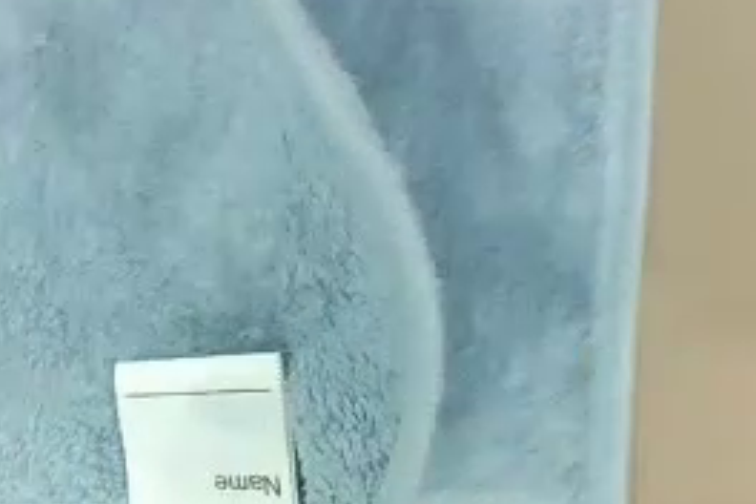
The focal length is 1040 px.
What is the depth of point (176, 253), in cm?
19.5
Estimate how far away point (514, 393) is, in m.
0.20
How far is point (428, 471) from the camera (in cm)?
20.3
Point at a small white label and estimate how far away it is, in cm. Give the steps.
Pixel: (207, 442)
Edge pixels: (126, 456), (291, 445)
Size in the image = √((291 − 126)² + (456 − 445)²) = 165 px
Actual size ≈ 3.3 cm
Depth = focal length × actual size ÷ size in the image = 1040 × 3.3 ÷ 165 = 20.8 cm
